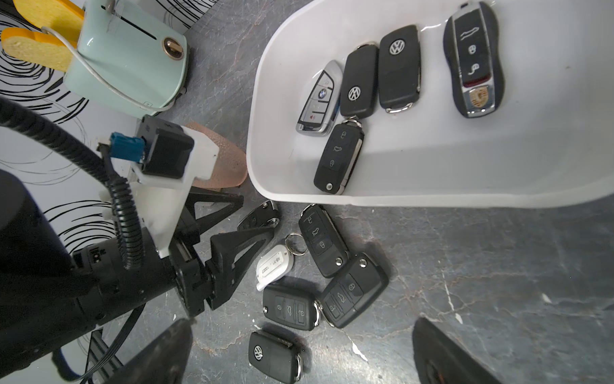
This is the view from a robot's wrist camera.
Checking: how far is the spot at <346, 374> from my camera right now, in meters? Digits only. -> 0.198
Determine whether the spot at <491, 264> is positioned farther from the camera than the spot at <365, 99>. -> Nope.
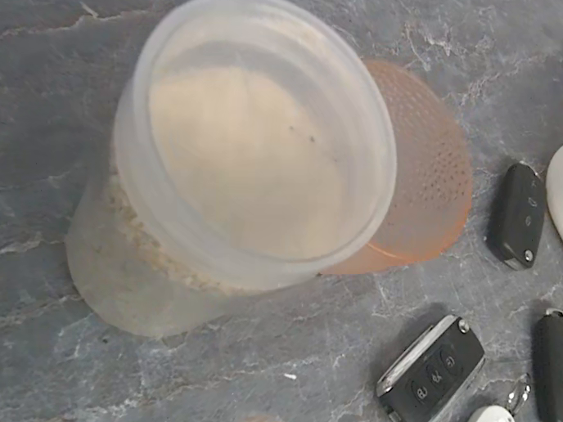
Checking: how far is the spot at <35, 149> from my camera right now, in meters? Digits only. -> 0.232
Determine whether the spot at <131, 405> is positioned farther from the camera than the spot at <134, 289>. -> Yep.
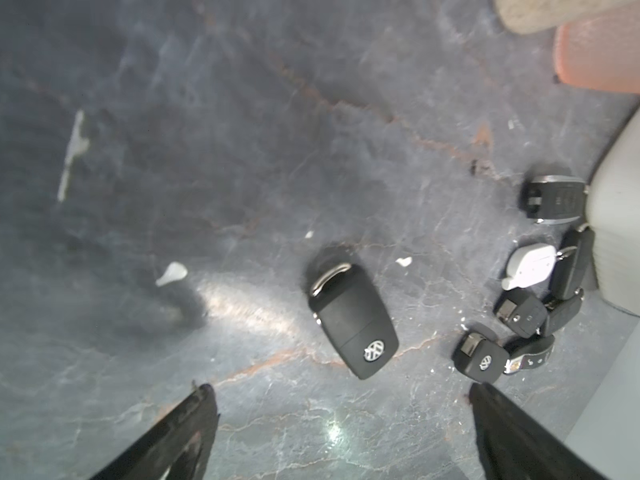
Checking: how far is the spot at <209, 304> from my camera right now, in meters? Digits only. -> 0.116
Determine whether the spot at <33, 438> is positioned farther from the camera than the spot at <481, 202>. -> Nope.
